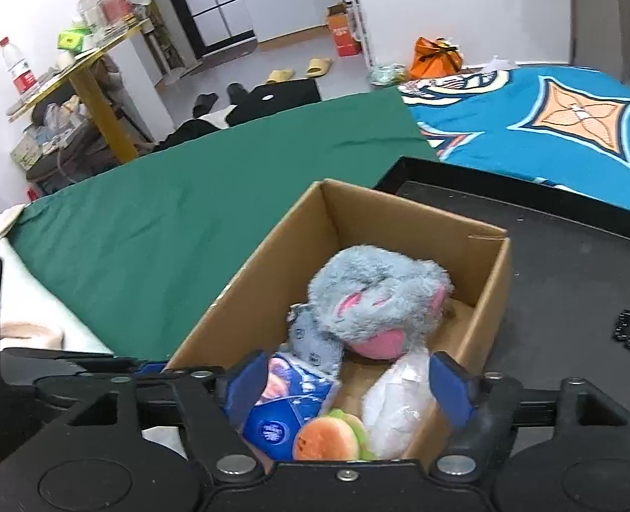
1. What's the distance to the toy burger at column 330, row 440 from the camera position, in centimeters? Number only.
20.3
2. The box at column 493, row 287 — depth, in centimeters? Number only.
19.2
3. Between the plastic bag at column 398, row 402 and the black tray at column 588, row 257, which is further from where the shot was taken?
black tray
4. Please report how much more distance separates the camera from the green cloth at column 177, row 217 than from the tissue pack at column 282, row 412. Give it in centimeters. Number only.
29.7
